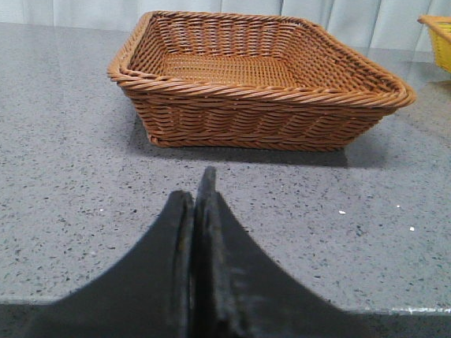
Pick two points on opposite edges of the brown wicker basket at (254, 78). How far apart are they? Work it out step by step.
Actual size ≈ 23.5 cm
Opposite edges: (109, 77), (408, 85)
Apparent size = sqrt((408 - 109)^2 + (85 - 77)^2) = 299 px
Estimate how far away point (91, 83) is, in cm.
46.5
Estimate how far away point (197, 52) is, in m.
0.581
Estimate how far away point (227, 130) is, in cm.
31.1
